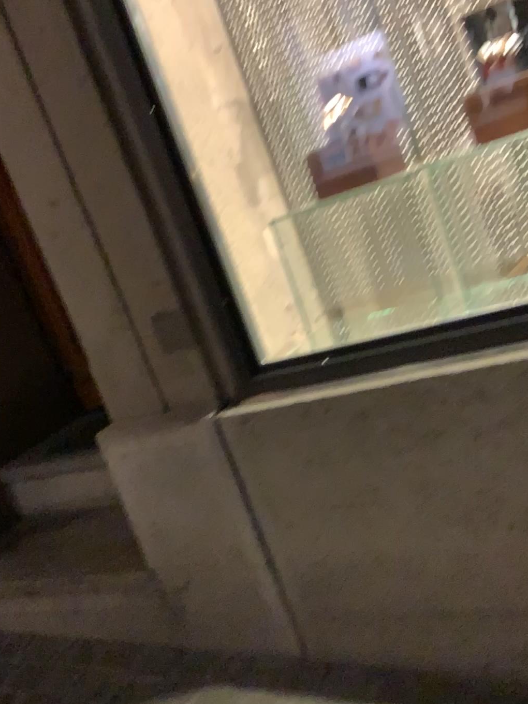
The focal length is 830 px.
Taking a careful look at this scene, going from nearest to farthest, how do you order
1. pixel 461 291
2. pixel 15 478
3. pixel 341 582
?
1. pixel 461 291
2. pixel 341 582
3. pixel 15 478

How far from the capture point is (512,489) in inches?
56.8

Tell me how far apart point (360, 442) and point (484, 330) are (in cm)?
32

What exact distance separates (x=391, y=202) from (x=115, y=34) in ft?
2.63

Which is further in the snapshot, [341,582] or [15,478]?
[15,478]

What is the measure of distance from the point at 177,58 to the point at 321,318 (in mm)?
758

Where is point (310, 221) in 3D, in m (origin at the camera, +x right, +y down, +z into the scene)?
(0.12, -0.33, 2.13)

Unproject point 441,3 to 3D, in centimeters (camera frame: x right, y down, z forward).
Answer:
(38, -74, 178)

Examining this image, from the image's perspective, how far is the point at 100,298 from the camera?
1730 mm

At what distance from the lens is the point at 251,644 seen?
1.83 m

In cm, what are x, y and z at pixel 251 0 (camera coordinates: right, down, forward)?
(-3, -86, 204)

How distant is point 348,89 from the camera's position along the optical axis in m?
1.67

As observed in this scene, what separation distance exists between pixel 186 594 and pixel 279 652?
0.86ft

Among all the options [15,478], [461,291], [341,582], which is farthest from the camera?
[15,478]

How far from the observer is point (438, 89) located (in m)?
1.87

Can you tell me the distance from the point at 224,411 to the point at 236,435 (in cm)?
6

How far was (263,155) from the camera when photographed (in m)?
2.04

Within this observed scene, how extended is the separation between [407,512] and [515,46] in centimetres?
87

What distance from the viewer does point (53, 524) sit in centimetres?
241

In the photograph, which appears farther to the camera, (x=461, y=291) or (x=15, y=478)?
(x=15, y=478)

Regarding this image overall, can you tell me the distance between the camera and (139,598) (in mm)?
1972

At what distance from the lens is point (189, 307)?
1667 millimetres
